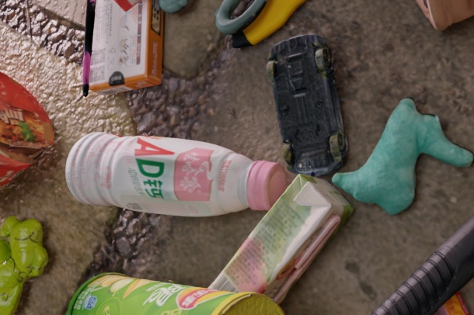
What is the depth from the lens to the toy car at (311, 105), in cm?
59.6
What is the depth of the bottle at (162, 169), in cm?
61.9
